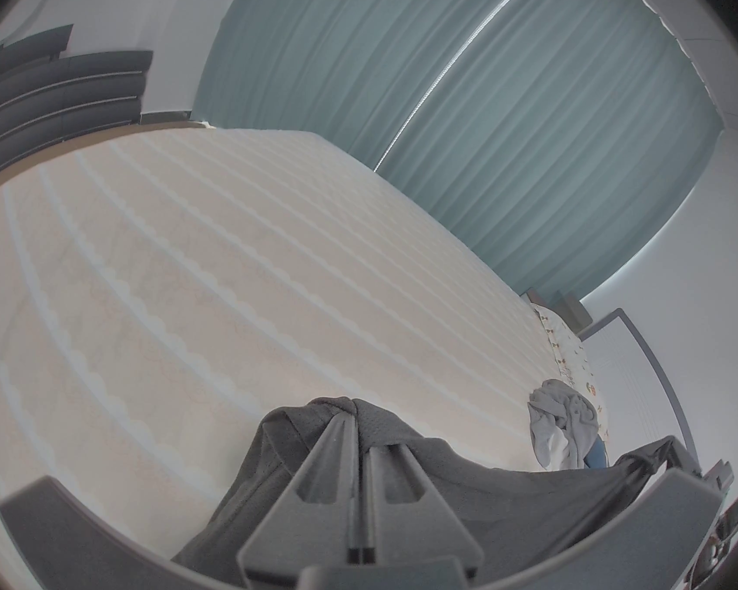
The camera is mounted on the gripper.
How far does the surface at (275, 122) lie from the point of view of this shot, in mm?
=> 1207 millimetres
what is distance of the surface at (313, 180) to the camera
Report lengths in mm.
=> 549 millimetres
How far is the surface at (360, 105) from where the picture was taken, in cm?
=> 106.1 centimetres
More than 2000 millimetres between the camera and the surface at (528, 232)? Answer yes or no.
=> No
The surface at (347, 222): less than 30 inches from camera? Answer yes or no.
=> Yes
